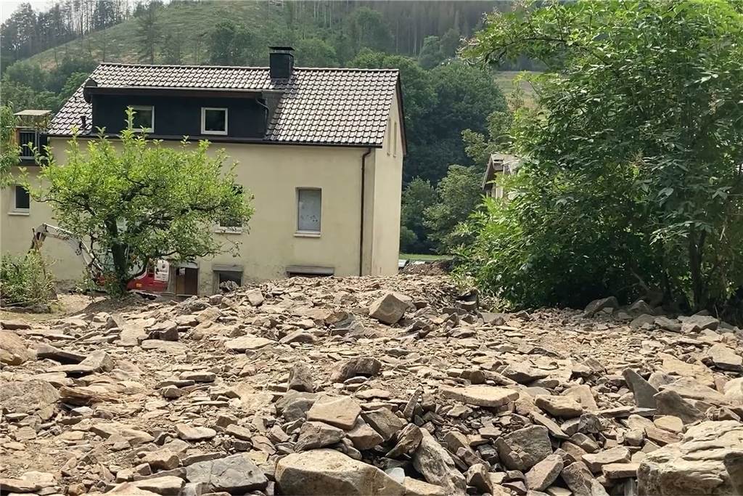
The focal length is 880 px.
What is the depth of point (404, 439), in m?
5.95
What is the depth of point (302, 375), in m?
6.89
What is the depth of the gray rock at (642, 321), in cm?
1030.5
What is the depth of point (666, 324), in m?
10.04
